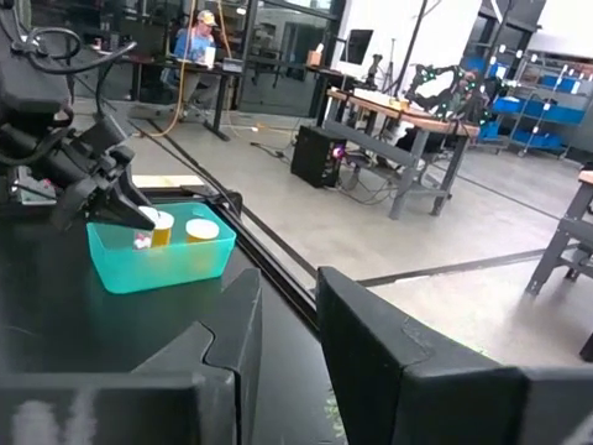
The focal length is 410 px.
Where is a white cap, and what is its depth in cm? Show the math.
Pixel: (201, 228)
Edge pixels: (187, 229), (219, 229)
Size in pixels = 219 - 187 = 32 px
True size: about 4.5 cm
Depth = focal length * true size / size in pixels = 410 * 4.5 / 32 = 57.7 cm
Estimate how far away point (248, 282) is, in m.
0.10
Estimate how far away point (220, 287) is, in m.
0.56
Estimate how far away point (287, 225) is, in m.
2.79
